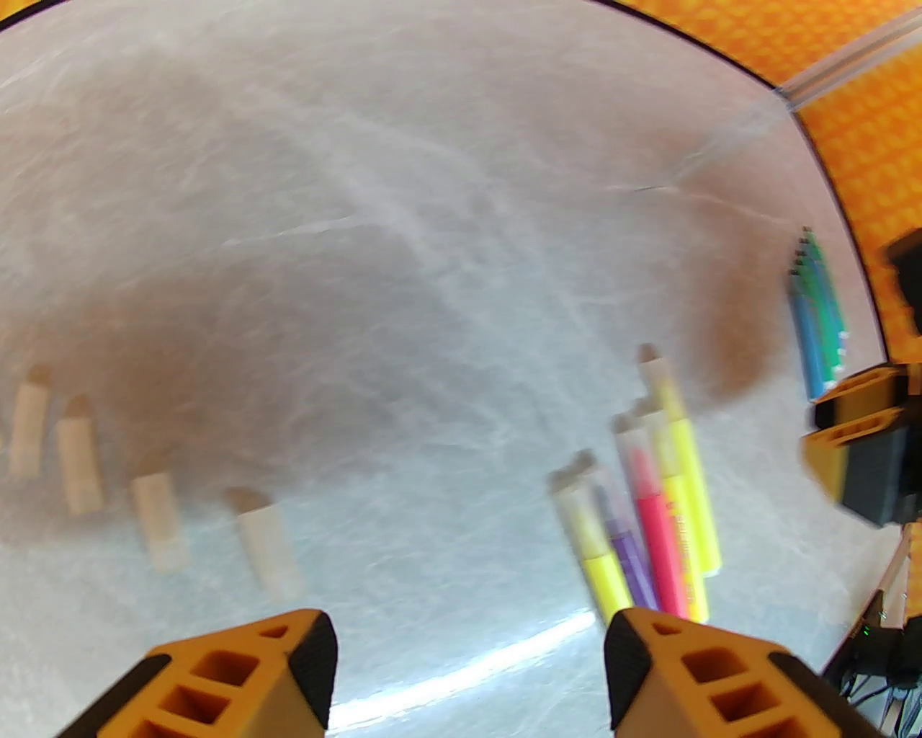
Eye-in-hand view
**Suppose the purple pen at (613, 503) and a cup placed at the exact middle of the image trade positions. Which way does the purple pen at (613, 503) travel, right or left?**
left

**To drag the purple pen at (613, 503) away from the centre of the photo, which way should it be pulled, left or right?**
right

